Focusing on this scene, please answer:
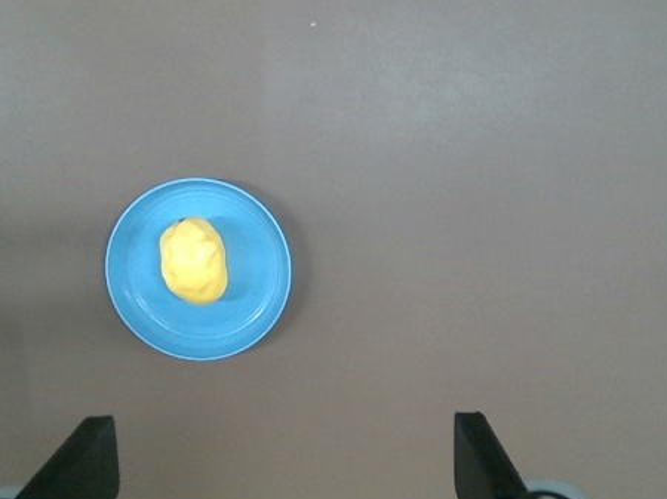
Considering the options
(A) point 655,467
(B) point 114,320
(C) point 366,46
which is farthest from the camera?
(A) point 655,467

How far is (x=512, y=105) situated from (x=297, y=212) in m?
0.26

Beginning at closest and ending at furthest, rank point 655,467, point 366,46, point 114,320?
point 366,46
point 114,320
point 655,467

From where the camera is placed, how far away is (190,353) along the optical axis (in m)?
0.62

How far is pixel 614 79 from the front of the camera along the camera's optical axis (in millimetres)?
598

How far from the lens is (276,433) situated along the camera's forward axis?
66.7cm

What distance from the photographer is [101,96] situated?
0.59 metres

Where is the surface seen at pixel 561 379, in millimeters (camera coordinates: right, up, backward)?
(257, -147, -660)

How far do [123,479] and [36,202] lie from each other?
0.33 metres

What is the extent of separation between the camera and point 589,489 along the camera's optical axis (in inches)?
27.02

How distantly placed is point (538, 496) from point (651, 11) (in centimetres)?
63.1

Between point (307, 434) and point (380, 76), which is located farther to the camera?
point (307, 434)

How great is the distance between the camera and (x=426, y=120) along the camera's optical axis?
1.980 ft

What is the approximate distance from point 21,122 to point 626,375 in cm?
72.4

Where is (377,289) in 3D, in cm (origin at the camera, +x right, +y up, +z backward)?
(4.8, -4.3, -63.7)

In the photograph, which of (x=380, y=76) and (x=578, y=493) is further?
(x=578, y=493)

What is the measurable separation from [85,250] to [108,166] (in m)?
0.10

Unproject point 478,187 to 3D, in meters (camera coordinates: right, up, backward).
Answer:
(0.155, 0.068, -0.618)

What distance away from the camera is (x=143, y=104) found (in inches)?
23.45

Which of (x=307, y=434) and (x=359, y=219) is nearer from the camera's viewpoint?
(x=359, y=219)

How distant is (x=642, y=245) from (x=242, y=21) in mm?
495

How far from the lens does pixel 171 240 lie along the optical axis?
0.57 m

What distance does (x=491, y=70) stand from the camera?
595mm
